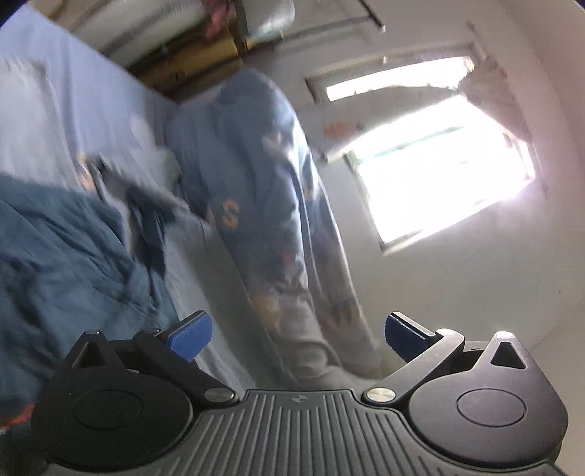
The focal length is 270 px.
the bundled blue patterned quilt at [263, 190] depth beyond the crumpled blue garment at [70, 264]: 41.6 cm
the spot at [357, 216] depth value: 122.4 cm
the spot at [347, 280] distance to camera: 85.7 cm
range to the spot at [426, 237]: 123.0 cm
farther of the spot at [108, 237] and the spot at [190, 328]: the spot at [108, 237]
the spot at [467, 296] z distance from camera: 126.8 cm
